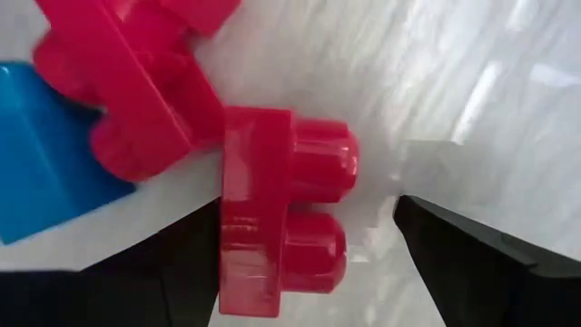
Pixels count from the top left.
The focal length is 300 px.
### How do the two-stud red block @ x=286, y=218 and point x=137, y=305 compare, which is closer to the camera?
point x=137, y=305

### What's the additional depth of point x=360, y=291 compared with point x=148, y=115?
0.034 meters

### What's the distance to point x=552, y=94 from the camera position?
0.094 meters

### Estimate the distance from the camera to point x=491, y=106.
0.097 meters

### How far from the camera would you say point x=120, y=244 is?
0.125 meters

